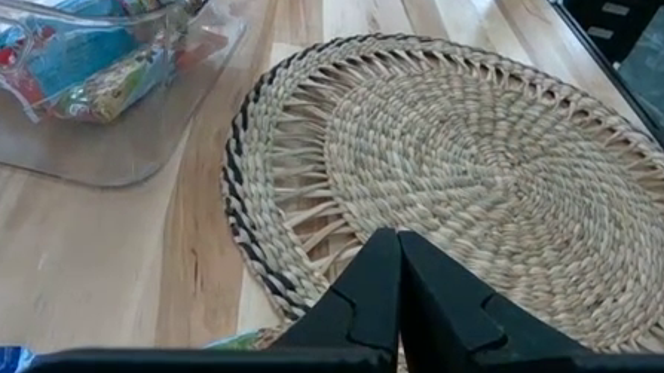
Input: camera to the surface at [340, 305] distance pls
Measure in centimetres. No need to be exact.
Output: 7 cm.
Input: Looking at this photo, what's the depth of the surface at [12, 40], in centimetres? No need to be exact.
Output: 29 cm.
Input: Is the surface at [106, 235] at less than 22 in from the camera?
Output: Yep.
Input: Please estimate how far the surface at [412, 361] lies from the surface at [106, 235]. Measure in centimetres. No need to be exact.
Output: 20 cm.
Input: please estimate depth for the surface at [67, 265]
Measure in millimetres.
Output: 229 mm.
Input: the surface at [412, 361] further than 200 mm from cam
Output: Nope.
